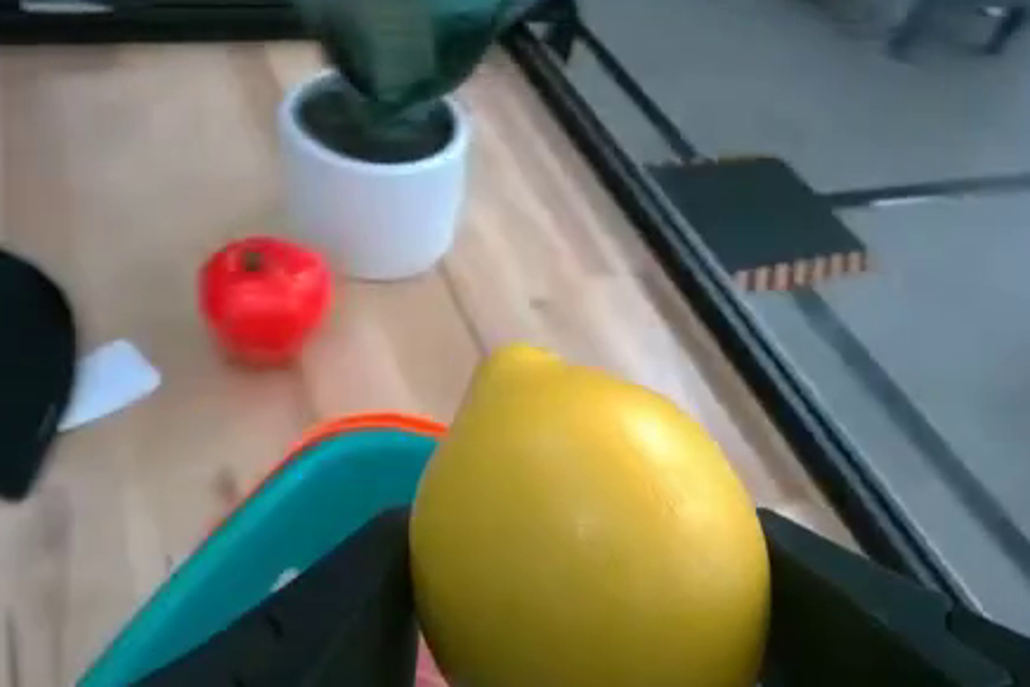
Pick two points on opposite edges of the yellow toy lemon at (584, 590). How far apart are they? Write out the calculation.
Actual span ≈ 4.1 cm
Edge pixels: (411, 551), (766, 632)
Apparent span = √((766 - 411)² + (632 - 551)²) = 364 px
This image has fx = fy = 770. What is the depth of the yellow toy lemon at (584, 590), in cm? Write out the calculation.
Distance from the camera = focal length × actual span / apparent span = 770 × 4.1 / 364 = 8.7 cm
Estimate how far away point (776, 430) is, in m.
0.415
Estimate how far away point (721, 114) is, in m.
2.324
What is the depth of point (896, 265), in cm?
206.2
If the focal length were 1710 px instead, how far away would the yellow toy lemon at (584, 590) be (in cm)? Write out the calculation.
Distance from the camera = focal length × actual span / apparent span = 1710 × 4.1 / 364 = 19.3 cm
